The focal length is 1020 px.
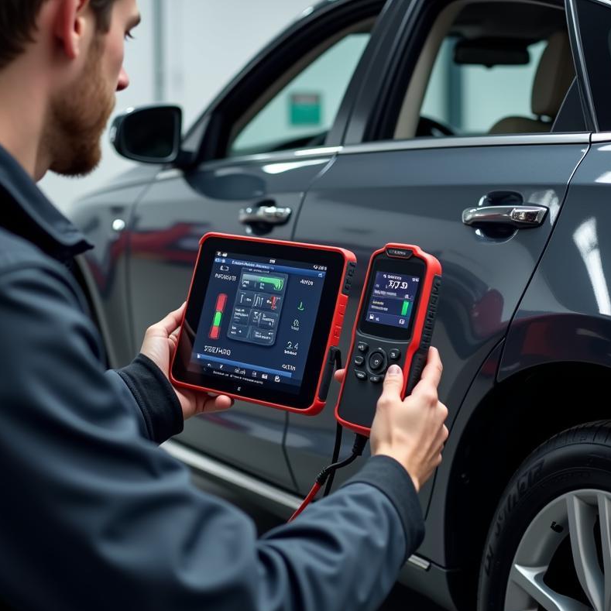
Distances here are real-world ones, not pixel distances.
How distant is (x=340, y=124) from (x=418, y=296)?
1.01 metres

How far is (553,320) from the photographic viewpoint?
1.50 metres

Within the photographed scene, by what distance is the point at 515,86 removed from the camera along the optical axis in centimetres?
1071

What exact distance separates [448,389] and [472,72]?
9.22 m

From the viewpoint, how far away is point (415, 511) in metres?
0.94

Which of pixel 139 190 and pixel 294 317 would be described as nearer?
pixel 294 317

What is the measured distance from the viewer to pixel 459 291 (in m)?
1.69

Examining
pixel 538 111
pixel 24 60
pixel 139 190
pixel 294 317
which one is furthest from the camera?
pixel 139 190

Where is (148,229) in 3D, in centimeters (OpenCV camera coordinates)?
(-43, -21, 279)

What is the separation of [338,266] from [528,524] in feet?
1.70

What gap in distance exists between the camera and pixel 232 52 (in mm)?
9269

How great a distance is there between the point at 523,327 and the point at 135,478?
3.10 feet

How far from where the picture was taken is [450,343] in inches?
67.1

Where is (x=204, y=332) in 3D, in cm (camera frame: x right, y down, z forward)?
(-15, 4, 151)

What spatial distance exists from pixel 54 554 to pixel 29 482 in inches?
2.2

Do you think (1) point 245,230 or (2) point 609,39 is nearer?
(2) point 609,39

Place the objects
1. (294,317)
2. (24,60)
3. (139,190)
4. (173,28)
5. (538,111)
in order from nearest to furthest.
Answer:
(24,60)
(294,317)
(538,111)
(139,190)
(173,28)

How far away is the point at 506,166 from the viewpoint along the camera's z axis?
5.58 feet

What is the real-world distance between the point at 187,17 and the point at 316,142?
255 inches

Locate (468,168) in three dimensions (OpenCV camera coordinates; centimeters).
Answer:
(29, -24, 178)

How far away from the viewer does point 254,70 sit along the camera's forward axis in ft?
8.89

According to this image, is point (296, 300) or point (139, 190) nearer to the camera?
point (296, 300)

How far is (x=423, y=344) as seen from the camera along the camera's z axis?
1.25 meters
